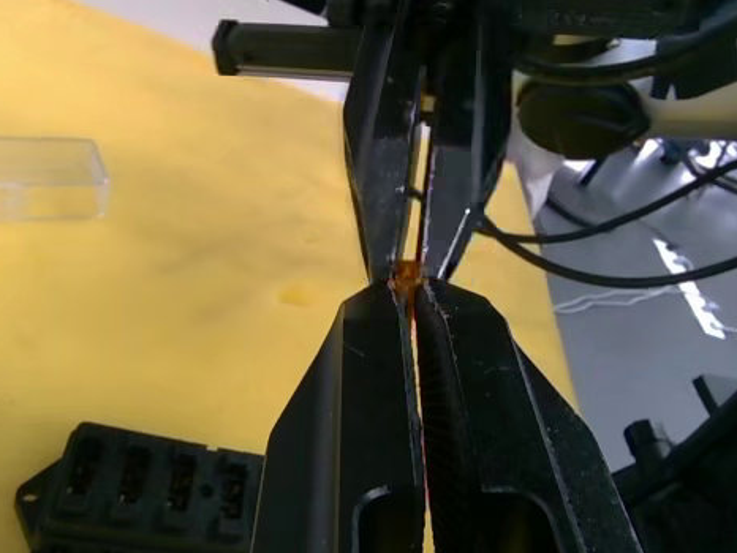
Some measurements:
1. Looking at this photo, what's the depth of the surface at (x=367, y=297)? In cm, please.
Depth: 9 centimetres.
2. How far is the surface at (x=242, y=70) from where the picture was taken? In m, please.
Maybe 0.17 metres.
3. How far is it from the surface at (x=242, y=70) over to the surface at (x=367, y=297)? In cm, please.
The distance is about 11 centimetres.
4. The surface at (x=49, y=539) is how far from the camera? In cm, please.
Its depth is about 18 centimetres.
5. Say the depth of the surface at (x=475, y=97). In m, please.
0.13 metres or so.
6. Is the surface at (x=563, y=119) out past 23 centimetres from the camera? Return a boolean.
True
